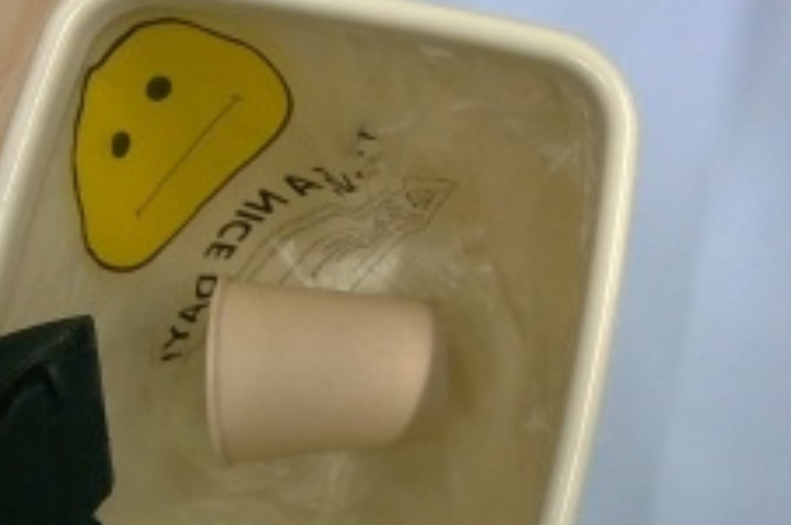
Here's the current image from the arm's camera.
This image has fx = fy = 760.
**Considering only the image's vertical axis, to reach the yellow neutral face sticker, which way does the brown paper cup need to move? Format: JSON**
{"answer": "up"}

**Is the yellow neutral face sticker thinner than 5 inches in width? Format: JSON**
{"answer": true}

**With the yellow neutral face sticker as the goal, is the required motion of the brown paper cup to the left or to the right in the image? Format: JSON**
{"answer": "left"}

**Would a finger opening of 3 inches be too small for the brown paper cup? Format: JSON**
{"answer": false}

